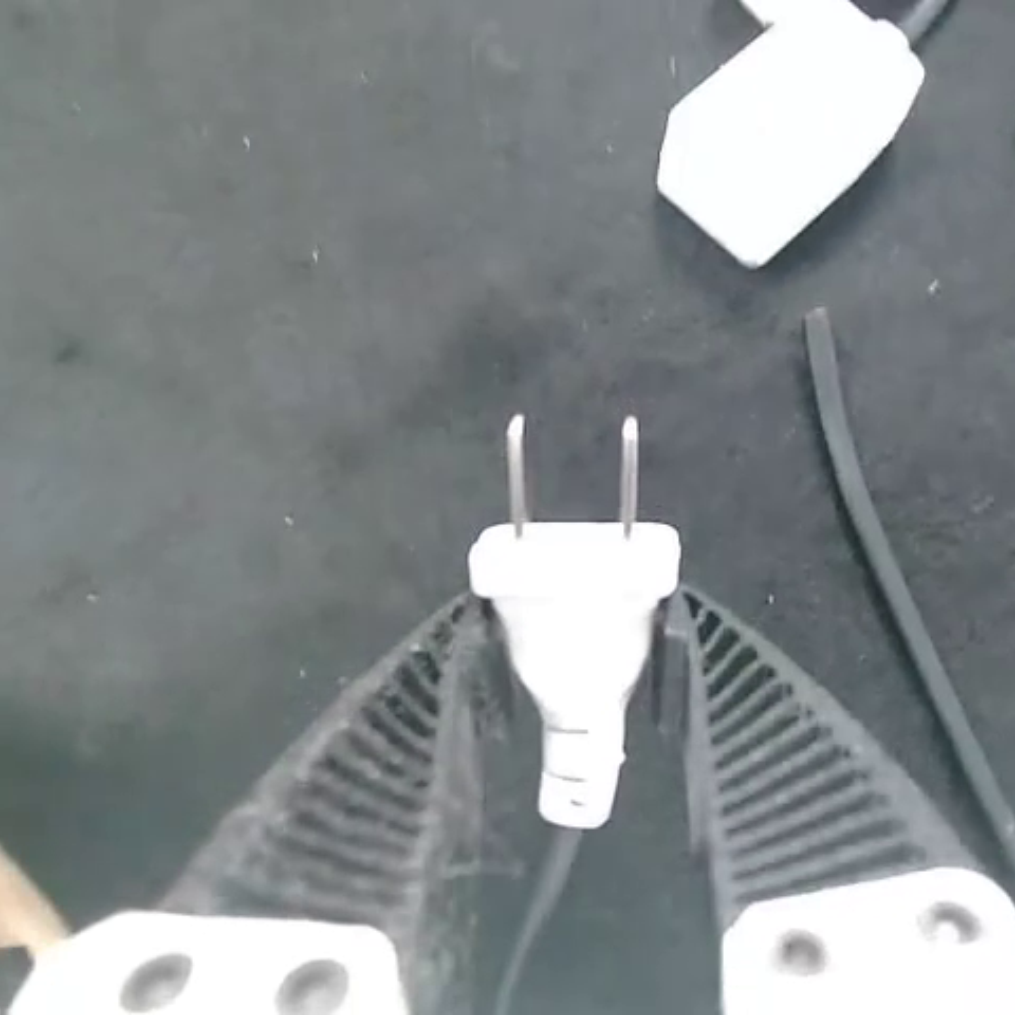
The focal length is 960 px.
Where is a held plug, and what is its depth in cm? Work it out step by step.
Location: (574, 567)
Edge pixels: (473, 586), (652, 637)
Apparent size = √((652 − 473)² + (637 − 586)²) = 186 px
Actual size ≈ 2.3 cm
Depth = focal length × actual size / apparent size = 960 × 2.3 / 186 = 11.9 cm
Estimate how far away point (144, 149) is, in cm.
20.1
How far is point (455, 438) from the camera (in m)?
0.187
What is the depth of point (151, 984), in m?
0.072
